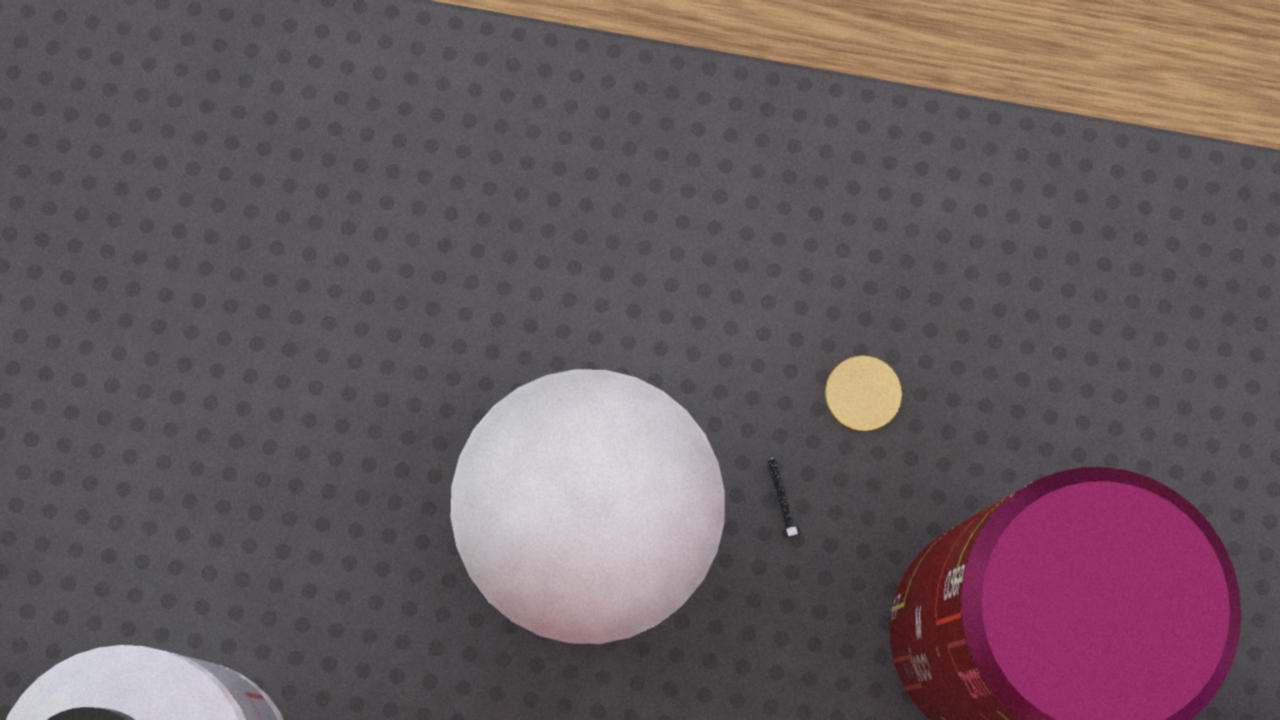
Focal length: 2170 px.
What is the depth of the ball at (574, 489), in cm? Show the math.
Actual size ≈ 7.2 cm
Edge pixels: (506, 397), (669, 615)
Size in the image = √((669 − 506)² + (615 − 397)²) = 272 px
Distance = focal length × actual size ÷ size in the image = 2170 × 7.2 ÷ 272 = 57.4 cm
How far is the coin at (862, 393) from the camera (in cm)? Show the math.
Actual size ≈ 2.2 cm
Edge pixels: (825, 393), (901, 393)
Size in the image = 901 − 825 = 76 px
Distance = focal length × actual size ÷ size in the image = 2170 × 2.2 ÷ 76 = 62.8 cm
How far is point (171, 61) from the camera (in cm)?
64.6
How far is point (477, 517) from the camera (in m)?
0.565
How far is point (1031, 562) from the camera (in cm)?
50.5
